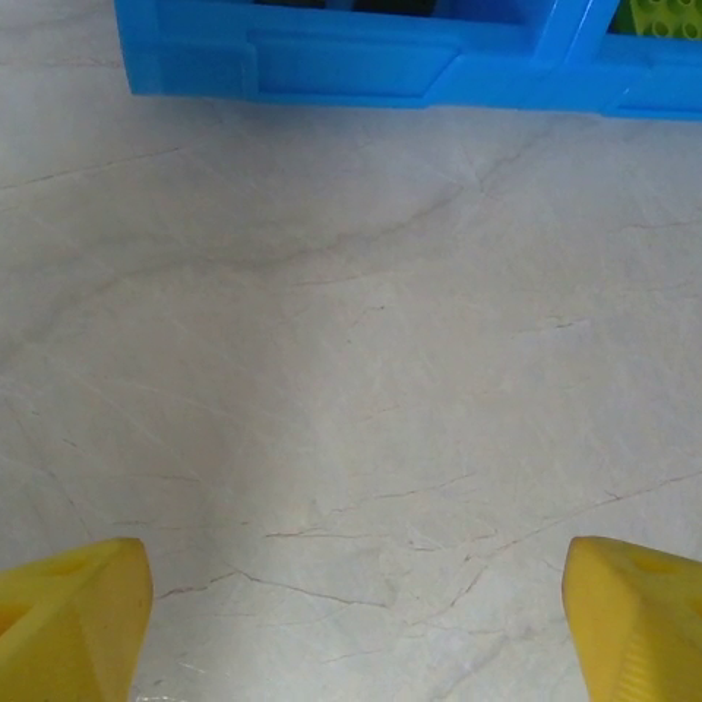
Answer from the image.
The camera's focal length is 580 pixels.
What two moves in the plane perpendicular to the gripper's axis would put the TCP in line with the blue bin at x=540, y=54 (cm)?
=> Shift 6.7 centimetres right and 7.9 centimetres up.
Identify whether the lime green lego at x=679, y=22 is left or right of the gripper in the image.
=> That's right.
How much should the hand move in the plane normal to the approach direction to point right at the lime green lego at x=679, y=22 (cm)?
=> It's 14.5 centimetres right and 9.3 centimetres up.
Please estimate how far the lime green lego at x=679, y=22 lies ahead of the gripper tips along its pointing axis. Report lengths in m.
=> Approx. 0.221 metres.
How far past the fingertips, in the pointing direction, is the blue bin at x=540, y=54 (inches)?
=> 6.4 inches.
